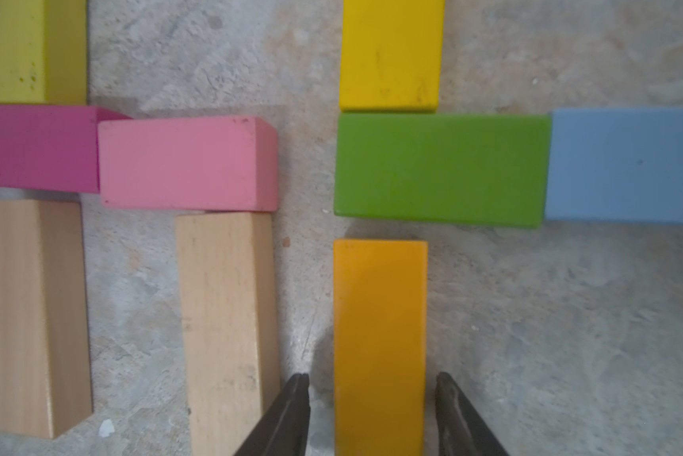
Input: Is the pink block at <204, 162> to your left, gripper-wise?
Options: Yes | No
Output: Yes
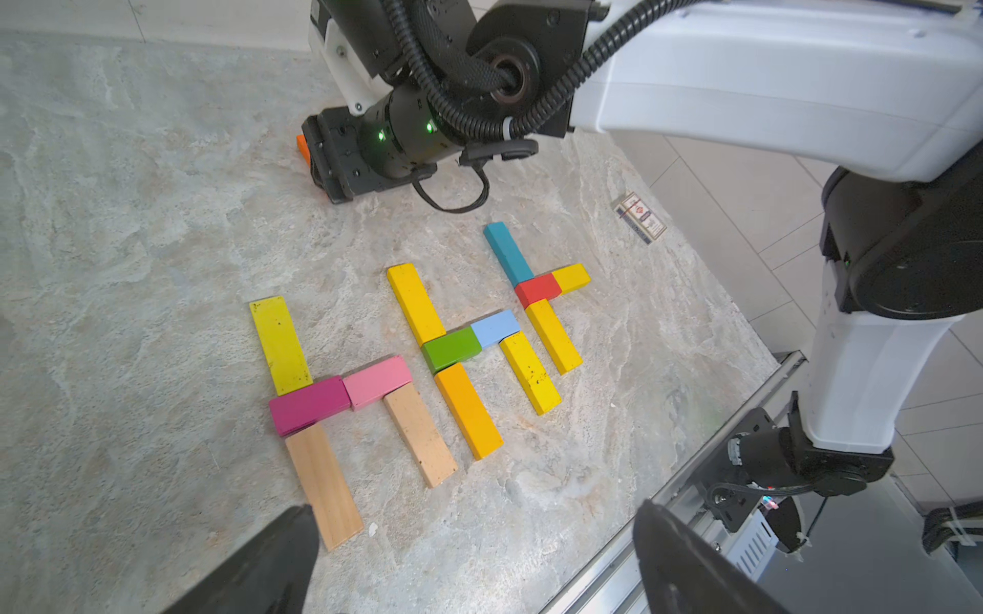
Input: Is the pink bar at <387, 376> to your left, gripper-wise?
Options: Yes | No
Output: Yes
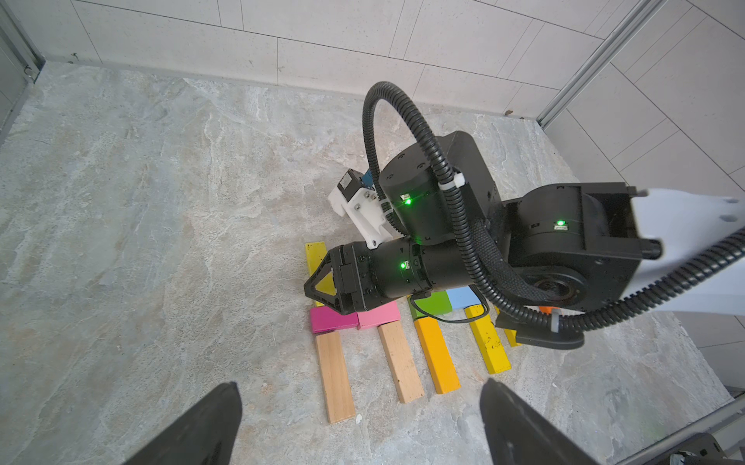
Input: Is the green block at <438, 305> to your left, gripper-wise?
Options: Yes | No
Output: No
